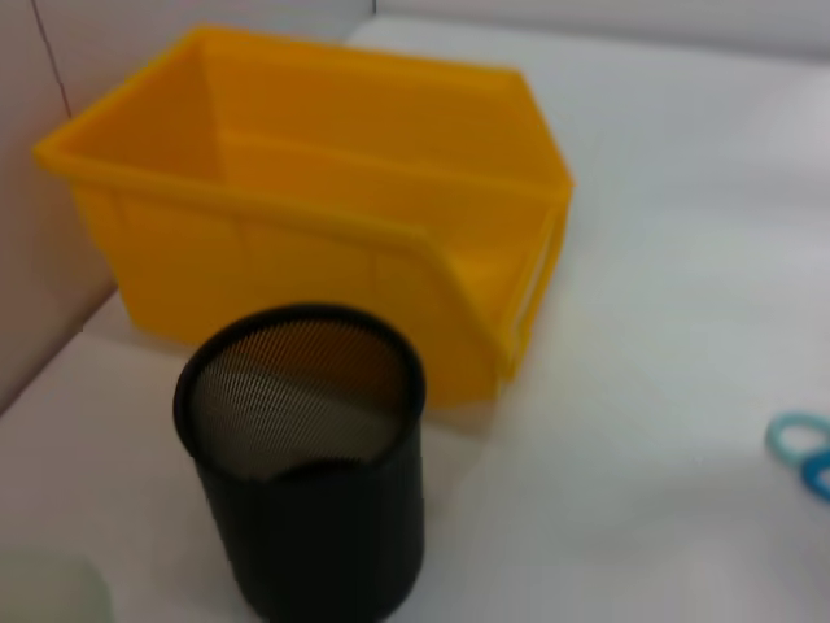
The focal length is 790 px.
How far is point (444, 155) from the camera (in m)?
0.429
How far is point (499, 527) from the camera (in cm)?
33.8
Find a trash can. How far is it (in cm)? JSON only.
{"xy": [298, 403], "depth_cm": 32.7}
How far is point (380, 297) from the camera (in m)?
0.340
